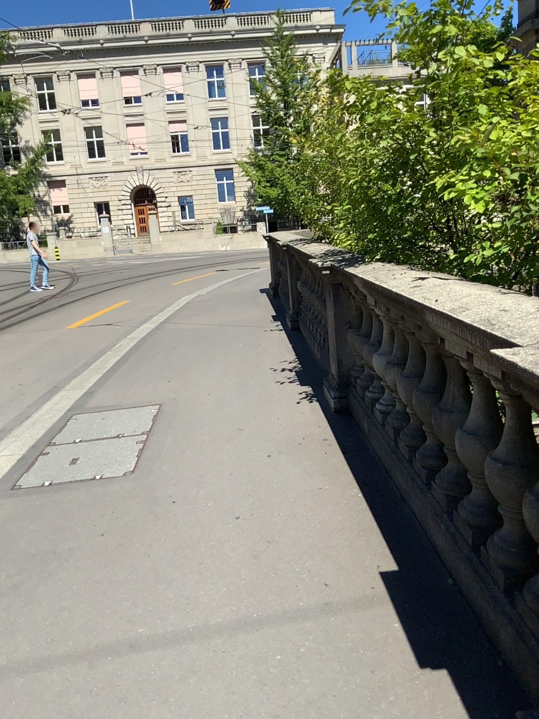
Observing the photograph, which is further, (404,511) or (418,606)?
(404,511)

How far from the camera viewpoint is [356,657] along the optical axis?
1899mm

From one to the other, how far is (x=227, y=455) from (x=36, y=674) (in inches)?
71.1

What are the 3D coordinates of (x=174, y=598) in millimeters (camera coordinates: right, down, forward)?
(-369, 920, 2289)

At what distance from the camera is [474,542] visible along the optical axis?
2105 mm

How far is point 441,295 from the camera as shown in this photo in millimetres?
2117

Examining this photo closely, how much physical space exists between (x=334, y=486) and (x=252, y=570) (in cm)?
83

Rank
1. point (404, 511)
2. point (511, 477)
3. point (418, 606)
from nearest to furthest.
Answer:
1. point (511, 477)
2. point (418, 606)
3. point (404, 511)

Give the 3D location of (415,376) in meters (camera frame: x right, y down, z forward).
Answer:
(0.69, 0.09, 2.84)

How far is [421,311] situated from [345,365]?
1.89 m

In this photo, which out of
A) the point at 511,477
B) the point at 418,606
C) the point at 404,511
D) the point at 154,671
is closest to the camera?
the point at 511,477

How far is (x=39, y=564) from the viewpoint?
2625 mm

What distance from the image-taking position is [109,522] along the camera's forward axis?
116 inches

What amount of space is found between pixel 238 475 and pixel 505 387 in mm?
1992

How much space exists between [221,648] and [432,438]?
1.16m

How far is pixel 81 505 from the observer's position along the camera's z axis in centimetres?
316

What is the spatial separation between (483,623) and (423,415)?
84cm

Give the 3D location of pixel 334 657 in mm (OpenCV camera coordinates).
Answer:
(202, 954, 1907)

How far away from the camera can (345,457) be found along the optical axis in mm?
3457

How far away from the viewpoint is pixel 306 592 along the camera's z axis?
88.7 inches

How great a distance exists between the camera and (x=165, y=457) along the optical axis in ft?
12.1

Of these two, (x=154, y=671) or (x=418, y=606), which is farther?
(x=418, y=606)
